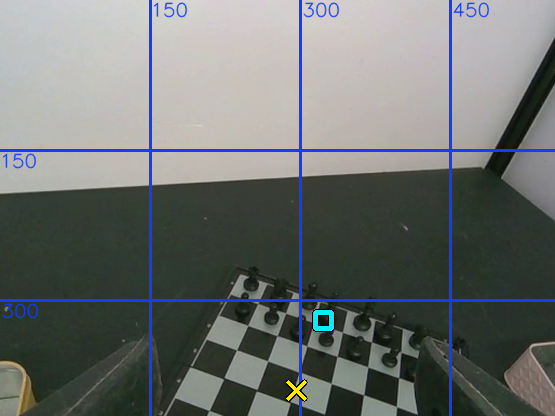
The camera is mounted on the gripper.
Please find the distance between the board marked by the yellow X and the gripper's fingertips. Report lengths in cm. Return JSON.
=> {"estimate_cm": 31.1}
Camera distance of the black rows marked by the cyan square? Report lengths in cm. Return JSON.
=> {"estimate_cm": 44.7}
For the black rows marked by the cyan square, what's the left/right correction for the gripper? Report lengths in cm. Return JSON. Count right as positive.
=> {"right_cm": 3.4}
